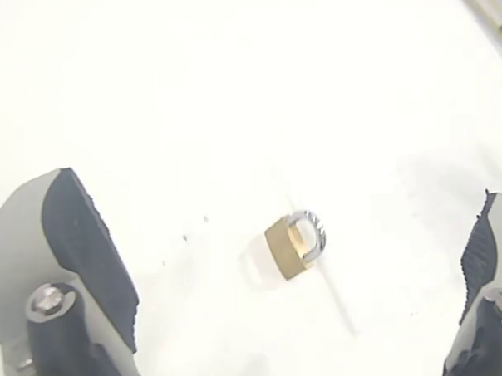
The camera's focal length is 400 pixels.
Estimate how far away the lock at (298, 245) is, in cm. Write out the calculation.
Actual size ≈ 4.5 cm
Endpoints: (282, 216), (311, 268)
Apparent size = √((311 - 282)² + (268 - 216)²) = 60 px
Distance from the camera = focal length × actual size / apparent size = 400 × 4.5 / 60 = 30.0 cm
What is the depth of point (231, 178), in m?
0.34
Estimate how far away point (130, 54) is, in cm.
35.1
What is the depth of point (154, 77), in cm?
35.2
